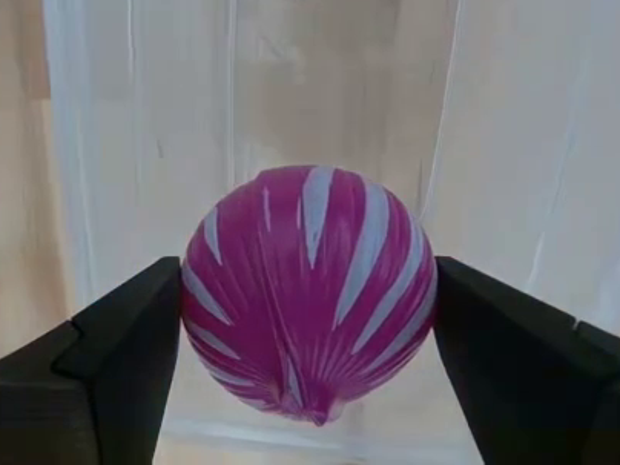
Q1. Does the magenta striped ball @ (310, 264) fit in 3 cm of space side to side? (Y/N)
A1. N

Q2. How far into the scene is the magenta striped ball @ (310, 264), counting from the camera? Use cm. Reply in plain English.
A2. In this image, the depth of the magenta striped ball @ (310, 264) is roughly 8.6 cm.

